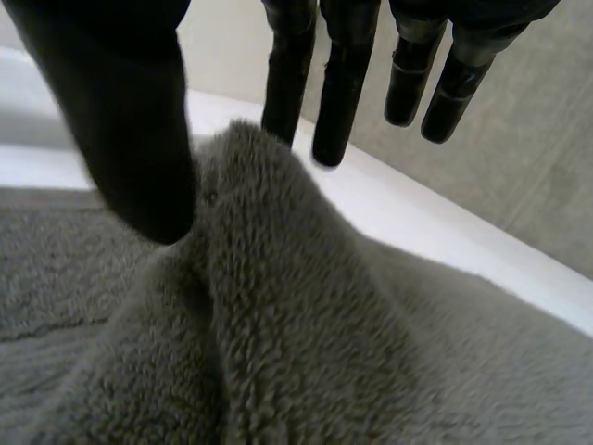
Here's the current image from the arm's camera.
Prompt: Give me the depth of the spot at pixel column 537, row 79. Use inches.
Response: Somewhere near 21.3 inches.

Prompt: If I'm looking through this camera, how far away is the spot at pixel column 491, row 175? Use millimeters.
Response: It's roughly 594 millimeters from the lens.

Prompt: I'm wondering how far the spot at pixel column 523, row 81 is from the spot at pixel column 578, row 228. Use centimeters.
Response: I get 23.5 centimeters.

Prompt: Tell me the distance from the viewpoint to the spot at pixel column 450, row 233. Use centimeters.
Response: Roughly 46.1 centimeters from the viewpoint.

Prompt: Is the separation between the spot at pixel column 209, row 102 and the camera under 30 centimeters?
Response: No.

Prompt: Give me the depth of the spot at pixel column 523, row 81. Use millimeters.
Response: The spot at pixel column 523, row 81 sits about 556 millimeters away.

